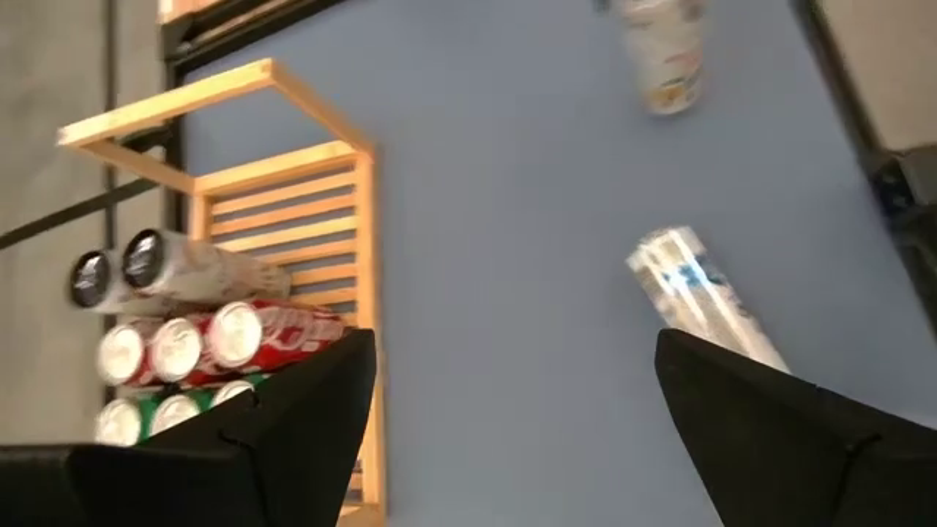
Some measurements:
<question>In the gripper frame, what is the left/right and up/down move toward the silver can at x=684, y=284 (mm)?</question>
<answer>right: 148 mm, then down: 78 mm</answer>
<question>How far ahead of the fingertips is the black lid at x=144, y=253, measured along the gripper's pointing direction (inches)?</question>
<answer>~11.3 in</answer>
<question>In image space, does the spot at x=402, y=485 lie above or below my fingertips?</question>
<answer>below</answer>
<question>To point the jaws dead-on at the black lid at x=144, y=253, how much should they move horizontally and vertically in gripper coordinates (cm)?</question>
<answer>left: 29.5 cm, then down: 7.1 cm</answer>
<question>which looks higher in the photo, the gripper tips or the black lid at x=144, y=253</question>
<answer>the black lid at x=144, y=253</answer>
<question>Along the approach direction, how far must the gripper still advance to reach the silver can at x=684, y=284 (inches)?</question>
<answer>~9.2 in</answer>
